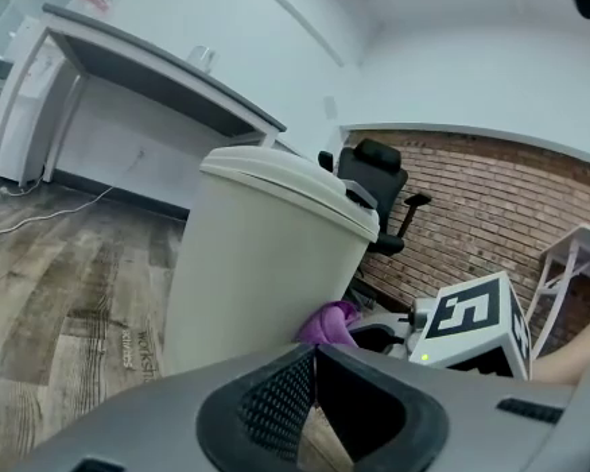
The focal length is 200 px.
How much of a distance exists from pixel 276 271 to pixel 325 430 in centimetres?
36.3

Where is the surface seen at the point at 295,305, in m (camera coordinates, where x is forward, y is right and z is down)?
(0.193, 0.000, 0.067)

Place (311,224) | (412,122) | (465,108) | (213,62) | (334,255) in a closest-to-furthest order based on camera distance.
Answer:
(311,224), (334,255), (213,62), (465,108), (412,122)

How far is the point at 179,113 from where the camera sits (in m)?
1.22

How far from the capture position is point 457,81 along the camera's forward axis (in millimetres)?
1120

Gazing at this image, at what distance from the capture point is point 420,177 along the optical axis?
1365 mm

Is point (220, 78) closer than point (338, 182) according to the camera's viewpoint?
No

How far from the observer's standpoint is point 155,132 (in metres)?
1.18

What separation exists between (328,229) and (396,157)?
141.7cm

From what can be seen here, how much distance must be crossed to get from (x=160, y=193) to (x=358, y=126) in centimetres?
179.7

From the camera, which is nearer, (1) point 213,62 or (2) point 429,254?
(1) point 213,62

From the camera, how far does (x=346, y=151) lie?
1.41m

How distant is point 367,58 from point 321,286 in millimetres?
2834

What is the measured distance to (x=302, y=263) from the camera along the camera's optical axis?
181 mm

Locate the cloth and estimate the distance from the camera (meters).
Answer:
(325,322), 0.196 meters

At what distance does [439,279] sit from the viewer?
1108mm

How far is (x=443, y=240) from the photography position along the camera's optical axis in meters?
1.15

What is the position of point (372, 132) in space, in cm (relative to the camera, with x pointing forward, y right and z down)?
(178.0, 72.9, -100.1)
